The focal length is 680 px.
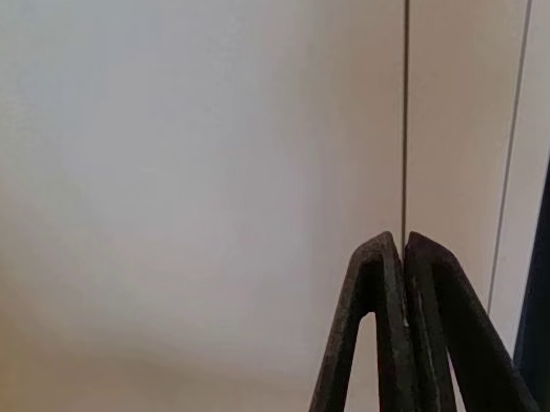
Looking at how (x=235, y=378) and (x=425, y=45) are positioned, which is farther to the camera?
(x=235, y=378)

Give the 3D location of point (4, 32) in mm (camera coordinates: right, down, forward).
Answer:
(-130, -84, 356)

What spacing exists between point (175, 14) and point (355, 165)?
111 mm

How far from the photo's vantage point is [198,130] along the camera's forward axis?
0.36m

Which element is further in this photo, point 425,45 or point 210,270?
point 210,270

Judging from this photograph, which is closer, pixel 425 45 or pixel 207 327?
pixel 425 45

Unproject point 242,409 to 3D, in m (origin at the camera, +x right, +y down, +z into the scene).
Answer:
(-0.023, 0.151, 0.494)

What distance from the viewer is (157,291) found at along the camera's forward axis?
1.446ft

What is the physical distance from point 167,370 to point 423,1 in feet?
1.03

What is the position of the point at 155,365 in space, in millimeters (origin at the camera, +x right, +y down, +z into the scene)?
(-84, 114, 487)

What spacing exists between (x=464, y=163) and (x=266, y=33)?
0.11 m

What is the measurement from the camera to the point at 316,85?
0.33 m

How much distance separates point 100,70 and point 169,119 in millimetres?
40

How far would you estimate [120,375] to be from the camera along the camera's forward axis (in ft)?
1.66

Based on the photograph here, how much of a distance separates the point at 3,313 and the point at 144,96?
8.99 inches

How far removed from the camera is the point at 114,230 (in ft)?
1.37

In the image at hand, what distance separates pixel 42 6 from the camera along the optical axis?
343mm

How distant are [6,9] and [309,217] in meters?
0.18

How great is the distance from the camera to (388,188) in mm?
352

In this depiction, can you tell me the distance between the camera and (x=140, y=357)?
0.49 metres

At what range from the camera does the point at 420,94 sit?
317mm
